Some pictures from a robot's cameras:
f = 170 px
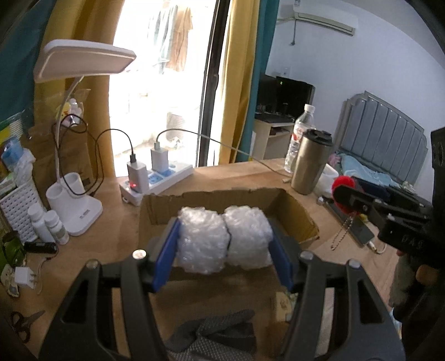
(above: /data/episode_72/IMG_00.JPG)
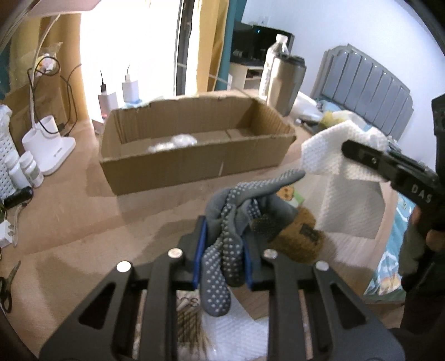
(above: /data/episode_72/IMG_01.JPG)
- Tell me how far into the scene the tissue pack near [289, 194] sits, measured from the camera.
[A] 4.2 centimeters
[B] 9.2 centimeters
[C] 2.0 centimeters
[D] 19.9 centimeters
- [D] 19.9 centimeters
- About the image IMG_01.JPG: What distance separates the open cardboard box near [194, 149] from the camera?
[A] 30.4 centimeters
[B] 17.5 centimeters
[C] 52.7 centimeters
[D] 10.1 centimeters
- [B] 17.5 centimeters
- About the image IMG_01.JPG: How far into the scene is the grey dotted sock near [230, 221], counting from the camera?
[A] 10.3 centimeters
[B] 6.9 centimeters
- [A] 10.3 centimeters
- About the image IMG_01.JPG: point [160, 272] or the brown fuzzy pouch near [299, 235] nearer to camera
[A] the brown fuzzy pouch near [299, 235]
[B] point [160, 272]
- [B] point [160, 272]
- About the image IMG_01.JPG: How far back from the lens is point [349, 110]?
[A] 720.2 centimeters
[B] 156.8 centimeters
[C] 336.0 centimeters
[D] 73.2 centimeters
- [B] 156.8 centimeters
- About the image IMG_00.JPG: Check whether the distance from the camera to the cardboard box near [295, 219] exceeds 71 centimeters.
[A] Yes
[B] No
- [B] No
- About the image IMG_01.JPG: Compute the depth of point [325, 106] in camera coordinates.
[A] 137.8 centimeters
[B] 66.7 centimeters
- [A] 137.8 centimeters
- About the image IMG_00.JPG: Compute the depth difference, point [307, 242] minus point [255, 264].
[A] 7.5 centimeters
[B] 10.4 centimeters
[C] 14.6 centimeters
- [B] 10.4 centimeters
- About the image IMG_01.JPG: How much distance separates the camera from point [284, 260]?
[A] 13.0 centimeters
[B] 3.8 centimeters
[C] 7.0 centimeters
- [C] 7.0 centimeters
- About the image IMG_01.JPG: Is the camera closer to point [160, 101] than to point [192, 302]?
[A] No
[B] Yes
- [A] No
